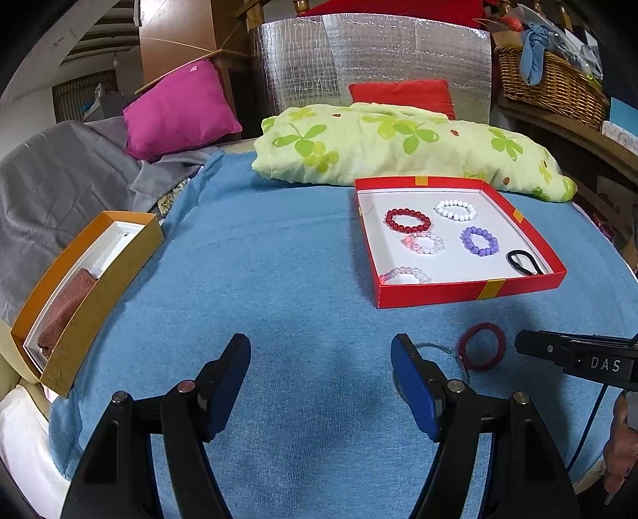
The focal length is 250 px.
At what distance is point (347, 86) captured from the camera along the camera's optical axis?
790 millimetres

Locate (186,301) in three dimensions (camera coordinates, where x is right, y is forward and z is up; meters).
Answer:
(-0.164, 0.273, -0.034)

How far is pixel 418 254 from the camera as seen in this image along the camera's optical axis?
0.910ft

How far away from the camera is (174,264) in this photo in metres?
0.333

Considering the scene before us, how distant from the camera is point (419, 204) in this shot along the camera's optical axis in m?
0.364

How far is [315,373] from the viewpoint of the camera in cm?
19.3

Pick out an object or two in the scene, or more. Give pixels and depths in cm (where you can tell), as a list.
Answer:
- pink cushion (180,107): 53.2 cm
- red tray box (438,295): 21.5 cm
- black hair tie (522,262)
- dark red bangle (481,346)
- green-patterned pillow (398,143): 39.4 cm
- orange box (83,295)

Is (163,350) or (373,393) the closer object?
(373,393)

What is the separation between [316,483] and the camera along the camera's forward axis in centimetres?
13.1

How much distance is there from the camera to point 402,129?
38.7 cm

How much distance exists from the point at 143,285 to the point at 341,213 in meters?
0.336

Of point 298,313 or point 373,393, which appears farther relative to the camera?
point 298,313

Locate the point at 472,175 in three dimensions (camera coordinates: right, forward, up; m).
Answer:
(0.304, 0.386, 0.195)

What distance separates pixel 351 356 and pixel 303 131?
0.431m

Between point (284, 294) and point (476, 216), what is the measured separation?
317 mm

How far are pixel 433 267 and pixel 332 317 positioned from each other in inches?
5.16

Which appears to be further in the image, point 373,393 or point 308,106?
point 308,106

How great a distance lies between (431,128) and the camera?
0.377 metres
